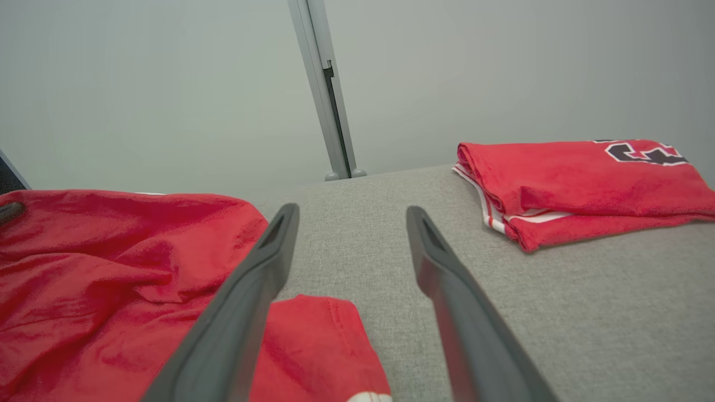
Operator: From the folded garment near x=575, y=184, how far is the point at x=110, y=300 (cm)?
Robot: roughly 41.8 cm
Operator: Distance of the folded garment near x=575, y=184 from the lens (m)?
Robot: I'd say 0.239 m.
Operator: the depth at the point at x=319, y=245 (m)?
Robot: That's 0.267 m.
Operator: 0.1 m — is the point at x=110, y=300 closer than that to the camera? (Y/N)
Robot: N
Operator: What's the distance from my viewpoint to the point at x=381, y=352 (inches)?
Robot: It's about 6.6 in away.
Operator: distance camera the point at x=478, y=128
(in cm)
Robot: 62.2 cm or so.
